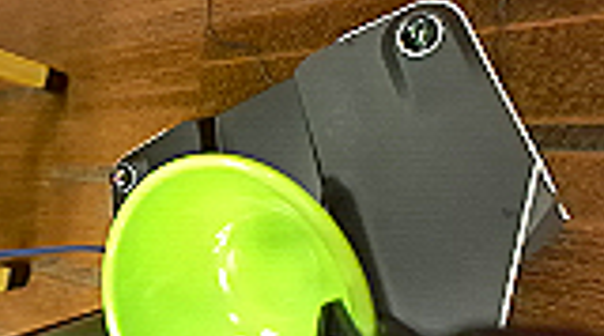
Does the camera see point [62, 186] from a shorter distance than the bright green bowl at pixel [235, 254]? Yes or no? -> No
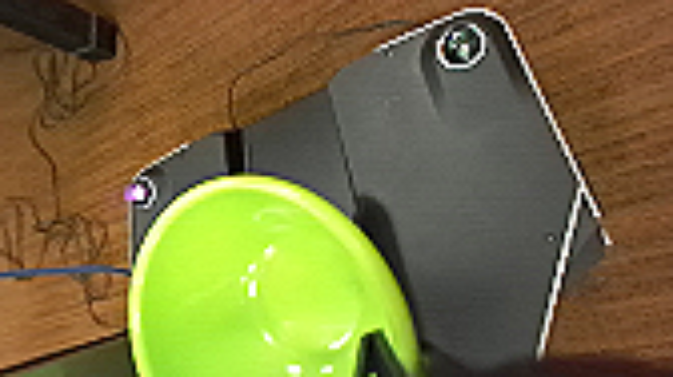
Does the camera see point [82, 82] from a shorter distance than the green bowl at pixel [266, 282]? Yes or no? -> No
